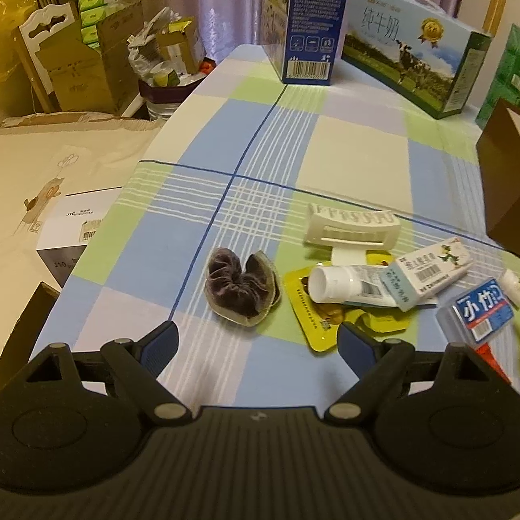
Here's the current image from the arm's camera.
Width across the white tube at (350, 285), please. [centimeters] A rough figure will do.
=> 3 cm
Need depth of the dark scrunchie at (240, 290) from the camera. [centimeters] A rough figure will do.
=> 22 cm
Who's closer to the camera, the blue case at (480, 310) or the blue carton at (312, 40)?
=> The blue case
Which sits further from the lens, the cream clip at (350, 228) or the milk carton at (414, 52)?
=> The milk carton
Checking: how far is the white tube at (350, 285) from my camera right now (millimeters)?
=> 215 mm
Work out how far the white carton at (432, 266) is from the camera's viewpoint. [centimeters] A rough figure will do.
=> 23 cm
